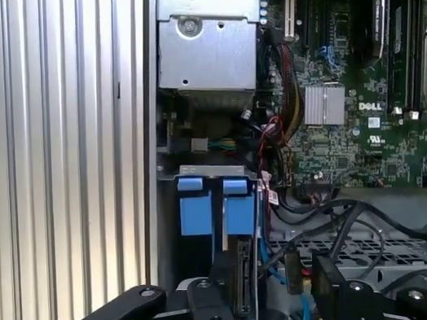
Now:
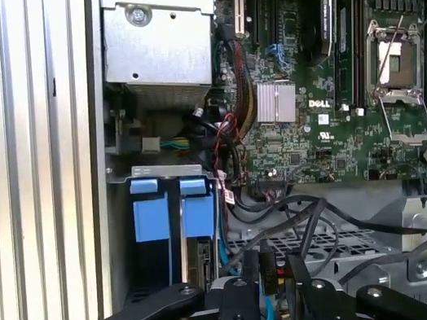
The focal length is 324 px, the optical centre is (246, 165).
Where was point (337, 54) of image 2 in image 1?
[391, 55]
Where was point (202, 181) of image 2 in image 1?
[244, 181]
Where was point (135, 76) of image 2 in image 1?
[185, 82]
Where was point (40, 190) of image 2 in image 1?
[103, 183]
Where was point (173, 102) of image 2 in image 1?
[222, 105]
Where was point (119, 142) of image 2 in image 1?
[170, 142]
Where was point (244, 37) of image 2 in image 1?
[293, 40]
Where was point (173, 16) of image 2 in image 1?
[221, 26]
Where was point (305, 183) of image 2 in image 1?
[353, 187]
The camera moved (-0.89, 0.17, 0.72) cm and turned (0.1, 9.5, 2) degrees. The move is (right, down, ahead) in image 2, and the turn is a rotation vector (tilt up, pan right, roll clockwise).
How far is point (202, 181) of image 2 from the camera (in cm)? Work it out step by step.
In image 1: (244, 181)
Lens distortion: small
Corrected for the turn = (244, 181) rotated by (-0.1, -9.5, -2) degrees = (190, 183)
Shift in x = 190 − 202 = -12 px
Pixels from centre = 190 − 246 = -56 px
Depth = (focal length × move right − pixels from centre × move ahead) / shift = (324 × (-0.89) − (-56) × 0.72) / (-12) = (-288.36 − (-40.32)) / (-12) = -248.04 / (-12) = 20.7 cm
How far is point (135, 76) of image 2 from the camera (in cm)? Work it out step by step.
In image 1: (185, 82)
Lens distortion: small
Corrected for the turn = (185, 82) rotated by (-0.1, -9.5, -2) degrees = (124, 82)
Shift in x = 124 − 135 = -11 px
Pixels from centre = 124 − 246 = -122 px
Depth = (focal length × move right − pixels from centre × move ahead) / shift = (324 × (-0.89) − (-122) × 0.72) / (-11) = (-288.36 − (-87.84)) / (-11) = -200.52 / (-11) = 18.2 cm
